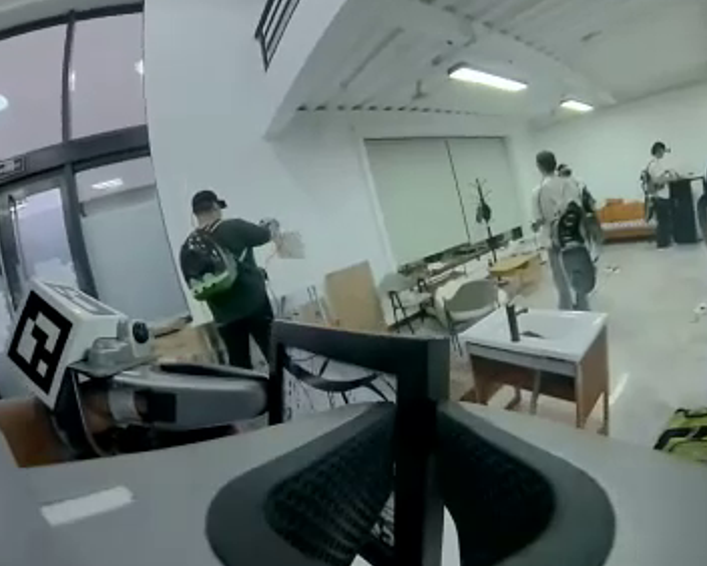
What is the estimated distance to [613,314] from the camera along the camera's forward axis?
2.351 m

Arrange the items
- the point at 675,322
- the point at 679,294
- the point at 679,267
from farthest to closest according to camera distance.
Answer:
the point at 679,267 > the point at 679,294 > the point at 675,322

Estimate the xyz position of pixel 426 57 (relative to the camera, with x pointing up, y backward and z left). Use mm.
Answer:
(2176, -2396, -634)

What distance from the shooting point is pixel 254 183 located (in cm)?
316.0

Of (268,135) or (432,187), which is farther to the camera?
(432,187)

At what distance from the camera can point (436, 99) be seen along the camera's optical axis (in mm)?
3578

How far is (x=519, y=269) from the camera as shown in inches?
141.50

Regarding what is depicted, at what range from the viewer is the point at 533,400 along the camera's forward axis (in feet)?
4.243

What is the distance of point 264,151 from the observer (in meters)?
3.172

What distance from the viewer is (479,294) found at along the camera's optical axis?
237.0 centimetres

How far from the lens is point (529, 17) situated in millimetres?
1746

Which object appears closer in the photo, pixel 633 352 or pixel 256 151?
pixel 633 352

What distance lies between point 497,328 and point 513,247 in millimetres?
4390

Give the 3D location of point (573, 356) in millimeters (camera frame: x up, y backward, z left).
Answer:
(-295, -939, -801)

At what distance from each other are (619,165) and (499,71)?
10.869ft

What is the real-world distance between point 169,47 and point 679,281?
20.518ft

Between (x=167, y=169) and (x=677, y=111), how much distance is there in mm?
7128

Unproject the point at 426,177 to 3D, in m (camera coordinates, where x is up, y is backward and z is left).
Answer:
(1.616, -4.361, -1.095)

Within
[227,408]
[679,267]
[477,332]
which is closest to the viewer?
[227,408]

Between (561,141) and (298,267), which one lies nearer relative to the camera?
(298,267)

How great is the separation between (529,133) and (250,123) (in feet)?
17.187

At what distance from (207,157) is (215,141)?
0.633ft

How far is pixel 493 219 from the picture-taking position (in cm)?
511.4
